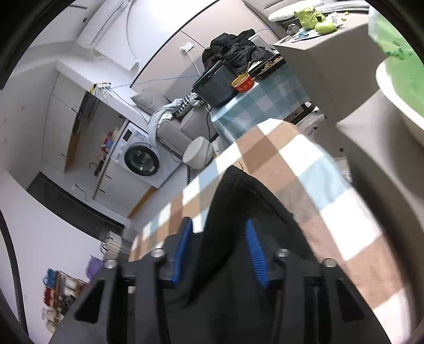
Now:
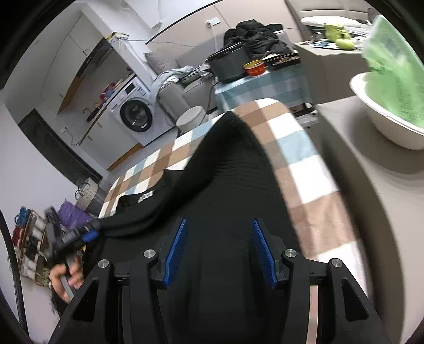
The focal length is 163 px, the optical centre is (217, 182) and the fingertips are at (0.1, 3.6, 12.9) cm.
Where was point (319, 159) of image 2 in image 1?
[355, 195]
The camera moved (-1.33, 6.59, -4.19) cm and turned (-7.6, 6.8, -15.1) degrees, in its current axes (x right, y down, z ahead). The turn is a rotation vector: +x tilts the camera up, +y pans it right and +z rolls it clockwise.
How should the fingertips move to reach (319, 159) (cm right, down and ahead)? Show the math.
In image 1: (355, 195)
Lens distortion: too large to triangulate
Estimated depth ≈ 19.8 cm
Right of the camera ≈ 14.6 cm
Down from the camera ≈ -3.2 cm
From the fingertips = (right, down, depth) − fingertips = (14.6, -3.2, 19.8) − (0.1, 3.6, 12.9) = (14.5, -6.8, 6.9) cm
Would the fingertips close on that exact spot? no
